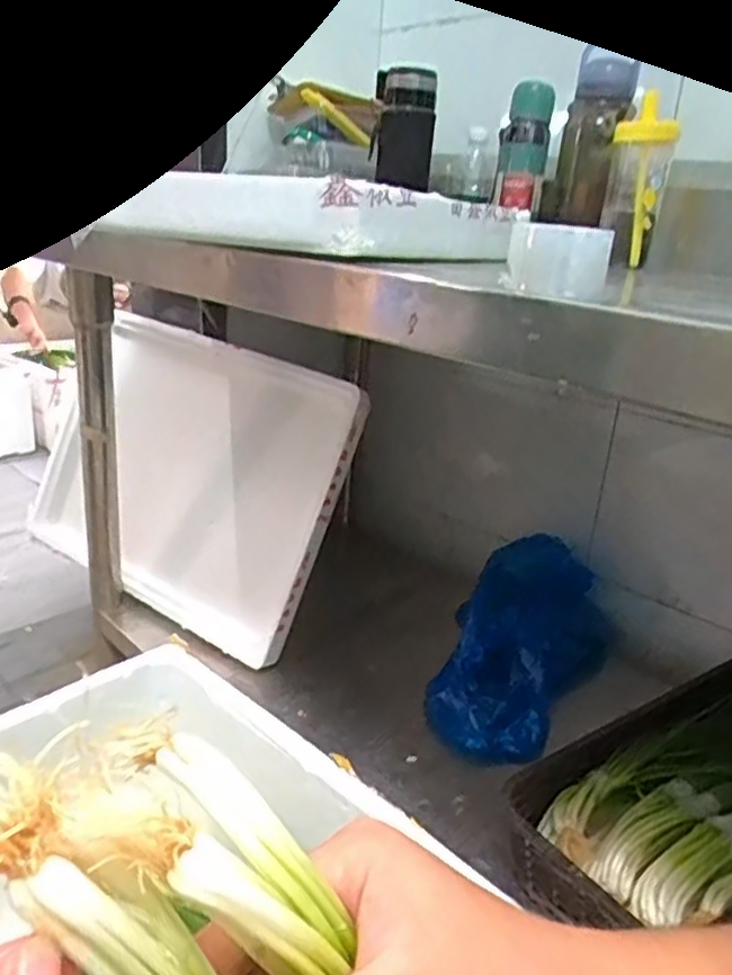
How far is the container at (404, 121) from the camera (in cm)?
98.3
